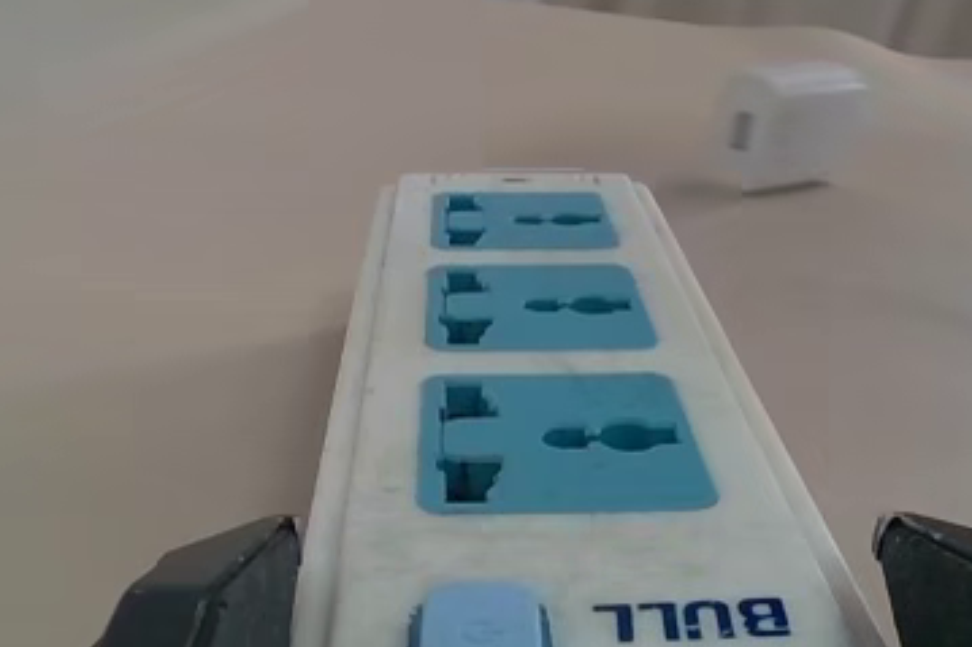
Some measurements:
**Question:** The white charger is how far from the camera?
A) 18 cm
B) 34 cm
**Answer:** B) 34 cm

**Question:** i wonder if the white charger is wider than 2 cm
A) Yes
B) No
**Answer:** A) Yes

